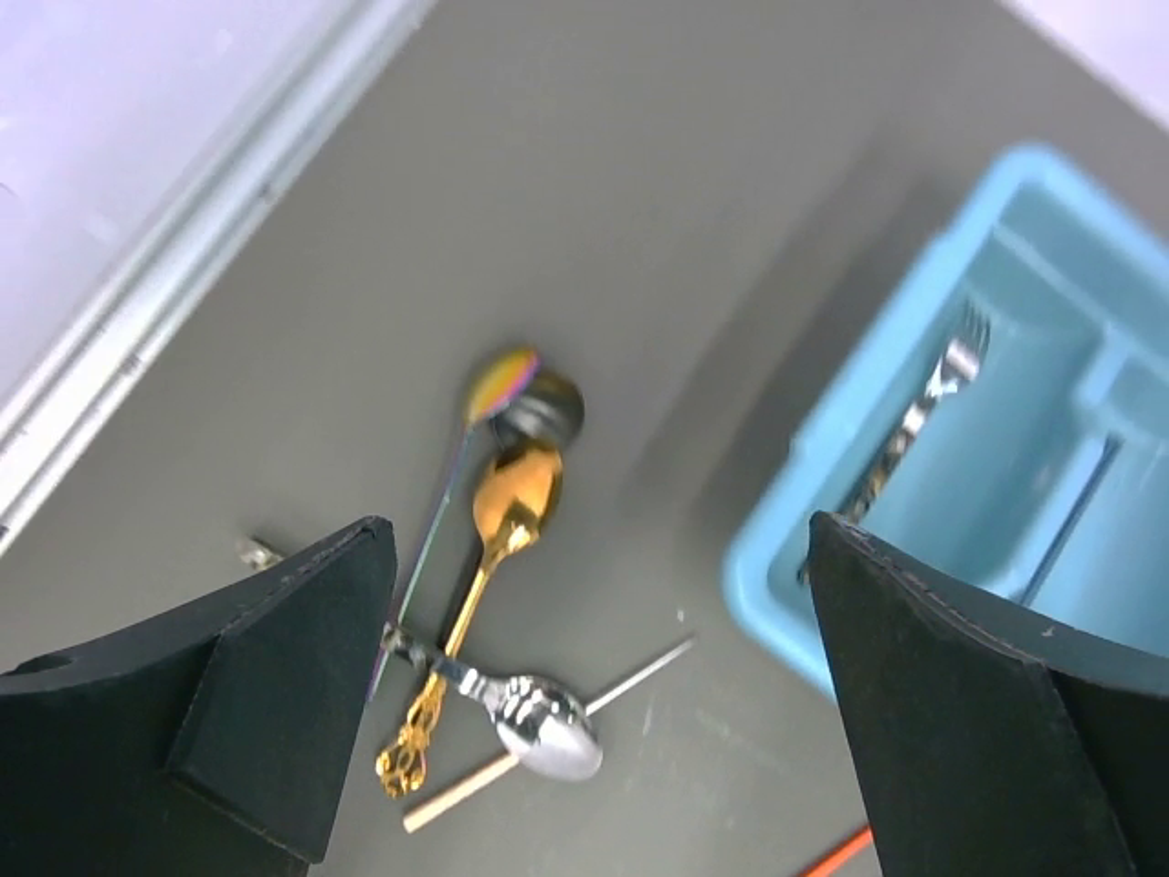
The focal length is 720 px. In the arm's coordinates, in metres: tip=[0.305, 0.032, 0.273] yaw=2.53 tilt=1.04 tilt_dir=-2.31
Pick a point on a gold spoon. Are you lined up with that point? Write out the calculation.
Gold spoon: pixel (479, 585)
Where the gripper would land if lowered straight down: (509, 543)
Error right in the image ~ -0.015 m
Error up in the image ~ -0.023 m
Image right, in the arm's axes = (cos(yaw), sin(yaw)) = (cos(2.53), sin(2.53)) = (-0.819, 0.574)
Image up, in the arm's axes = (-sin(yaw), cos(yaw)) = (-0.574, -0.819)
Move = error right * image right + error up * image up = -0.015 * (-0.819, 0.574) + (-0.023) * (-0.574, -0.819) = (0.025, 0.010) m
New position = tip + move = (0.305, 0.032) + (0.025, 0.010) = (0.330, 0.042) m
Distance to move = sqrt(0.025**2 + 0.010**2) = 0.027 m
Lined up (within 0.02 m)? 0.027 >= 0.02, so no
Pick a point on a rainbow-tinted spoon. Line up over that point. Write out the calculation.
Rainbow-tinted spoon: pixel (503, 382)
Where the gripper would land if lowered straight down: (509, 543)
Error right in the image ~ -0.006 m
Error up in the image ~ 0.084 m
Image right, in the arm's axes = (cos(yaw), sin(yaw)) = (cos(2.53), sin(2.53)) = (-0.819, 0.574)
Image up, in the arm's axes = (-sin(yaw), cos(yaw)) = (-0.574, -0.819)
Move = error right * image right + error up * image up = -0.006 * (-0.819, 0.574) + 0.084 * (-0.574, -0.819) = (-0.043, -0.072) m
New position = tip + move = (0.305, 0.032) + (-0.043, -0.072) = (0.262, -0.040) m
Distance to move = sqrt((-0.043)**2 + (-0.072)**2) = 0.084 m
Lined up already (within 0.02 m)? 0.084 >= 0.02, so no
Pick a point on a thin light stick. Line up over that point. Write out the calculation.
Thin light stick: pixel (459, 795)
Where the gripper would land if lowered straight down: (509, 543)
Error right in the image ~ -0.023 m
Error up in the image ~ -0.132 m
Image right, in the arm's axes = (cos(yaw), sin(yaw)) = (cos(2.53), sin(2.53)) = (-0.819, 0.574)
Image up, in the arm's axes = (-sin(yaw), cos(yaw)) = (-0.574, -0.819)
Move = error right * image right + error up * image up = -0.023 * (-0.819, 0.574) + (-0.132) * (-0.574, -0.819) = (0.095, 0.095) m
New position = tip + move = (0.305, 0.032) + (0.095, 0.095) = (0.400, 0.127) m
Distance to move = sqrt(0.095**2 + 0.095**2) = 0.134 m
Lined up already (within 0.02 m)? 0.134 >= 0.02, so no
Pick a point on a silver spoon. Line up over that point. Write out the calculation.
Silver spoon: pixel (539, 722)
Where the gripper would land if lowered straight down: (509, 543)
Error right in the image ~ 0.017 m
Error up in the image ~ -0.092 m
Image right, in the arm's axes = (cos(yaw), sin(yaw)) = (cos(2.53), sin(2.53)) = (-0.819, 0.574)
Image up, in the arm's axes = (-sin(yaw), cos(yaw)) = (-0.574, -0.819)
Move = error right * image right + error up * image up = 0.017 * (-0.819, 0.574) + (-0.092) * (-0.574, -0.819) = (0.039, 0.085) m
New position = tip + move = (0.305, 0.032) + (0.039, 0.085) = (0.344, 0.117) m
Distance to move = sqrt(0.039**2 + 0.085**2) = 0.094 m
Lined up already (within 0.02 m)? 0.094 >= 0.02, so no
